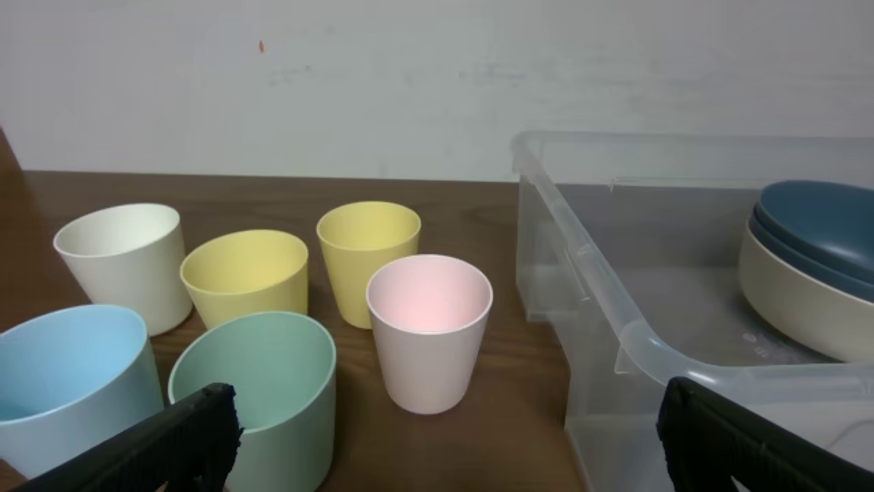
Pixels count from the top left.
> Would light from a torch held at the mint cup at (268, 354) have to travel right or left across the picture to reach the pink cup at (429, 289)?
Right
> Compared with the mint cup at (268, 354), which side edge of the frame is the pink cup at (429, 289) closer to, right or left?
Right
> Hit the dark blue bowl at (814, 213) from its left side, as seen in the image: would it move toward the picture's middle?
No
